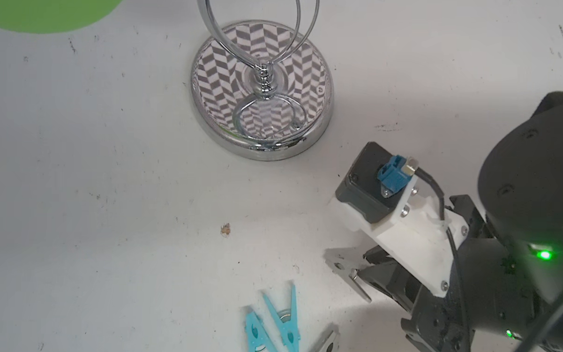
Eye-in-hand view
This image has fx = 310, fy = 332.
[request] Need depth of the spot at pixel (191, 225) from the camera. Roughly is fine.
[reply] approximately 32 cm
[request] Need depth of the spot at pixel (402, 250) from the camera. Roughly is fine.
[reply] approximately 18 cm
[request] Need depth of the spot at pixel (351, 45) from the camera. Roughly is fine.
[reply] approximately 40 cm
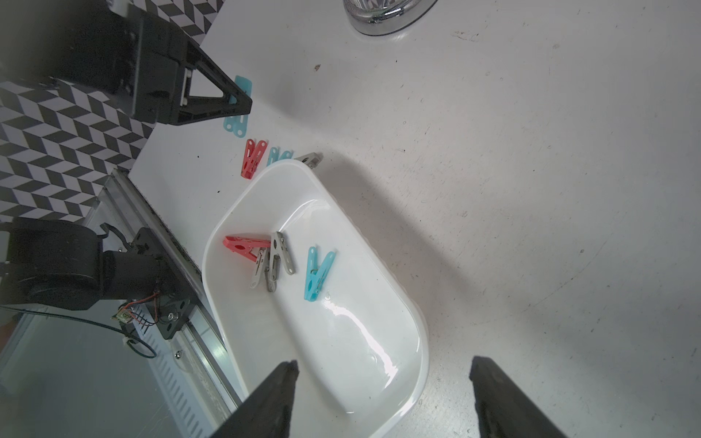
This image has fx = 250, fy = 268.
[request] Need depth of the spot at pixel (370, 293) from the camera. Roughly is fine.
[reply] approximately 25 cm
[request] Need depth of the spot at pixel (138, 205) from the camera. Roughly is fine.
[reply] approximately 45 cm
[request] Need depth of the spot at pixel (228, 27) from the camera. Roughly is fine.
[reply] approximately 44 cm
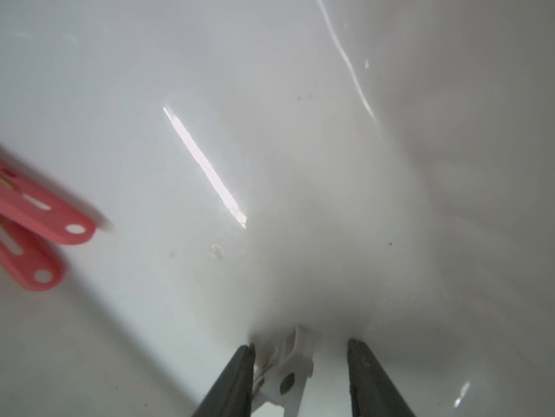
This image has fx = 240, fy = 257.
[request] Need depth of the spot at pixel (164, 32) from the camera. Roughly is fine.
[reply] approximately 6 cm
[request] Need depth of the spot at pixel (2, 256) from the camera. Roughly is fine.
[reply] approximately 9 cm
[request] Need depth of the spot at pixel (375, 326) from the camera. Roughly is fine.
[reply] approximately 9 cm
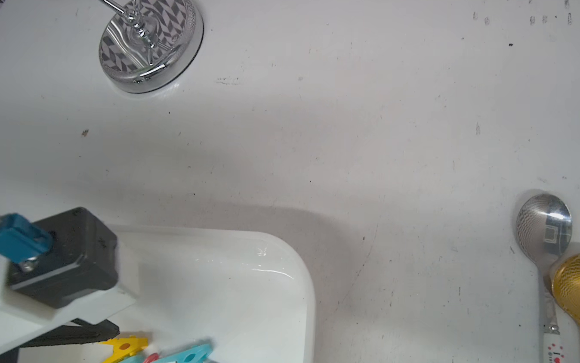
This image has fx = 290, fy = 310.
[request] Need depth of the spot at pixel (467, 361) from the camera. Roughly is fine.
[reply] approximately 21 cm
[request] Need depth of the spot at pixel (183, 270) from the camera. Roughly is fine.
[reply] approximately 27 cm
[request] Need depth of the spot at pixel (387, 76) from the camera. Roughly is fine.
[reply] approximately 32 cm
